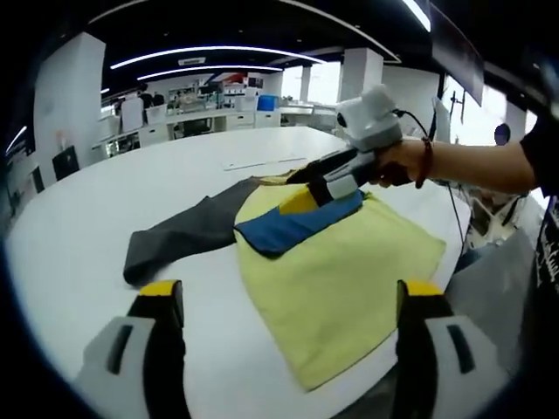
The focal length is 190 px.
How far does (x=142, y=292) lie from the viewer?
7.0 centimetres

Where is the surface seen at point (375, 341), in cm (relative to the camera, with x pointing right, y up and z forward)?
(10.3, -16.1, 15.4)

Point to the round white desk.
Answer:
(105, 192)

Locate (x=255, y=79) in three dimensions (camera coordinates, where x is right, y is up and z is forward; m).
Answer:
(-0.949, 3.680, 4.434)

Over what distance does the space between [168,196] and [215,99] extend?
5.946m

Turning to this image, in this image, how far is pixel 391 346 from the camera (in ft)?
0.470

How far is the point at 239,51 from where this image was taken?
4414 millimetres

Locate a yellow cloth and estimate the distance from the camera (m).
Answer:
(349,263), 0.262 m

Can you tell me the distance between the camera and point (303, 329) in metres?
0.174

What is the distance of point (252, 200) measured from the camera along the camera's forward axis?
388mm

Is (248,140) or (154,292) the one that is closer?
(154,292)

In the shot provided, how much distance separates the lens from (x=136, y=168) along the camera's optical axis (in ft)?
1.748

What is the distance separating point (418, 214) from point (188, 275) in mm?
516

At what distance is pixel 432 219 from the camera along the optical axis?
0.374 metres

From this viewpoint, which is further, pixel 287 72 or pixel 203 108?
pixel 287 72

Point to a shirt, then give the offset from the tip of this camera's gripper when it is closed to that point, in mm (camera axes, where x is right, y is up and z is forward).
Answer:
(175,235), offset (-183, 1, 135)

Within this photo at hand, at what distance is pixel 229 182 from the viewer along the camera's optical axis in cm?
45.7

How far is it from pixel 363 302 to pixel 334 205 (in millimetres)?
223

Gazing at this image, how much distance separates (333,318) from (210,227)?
242 millimetres

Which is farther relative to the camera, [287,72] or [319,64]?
[287,72]
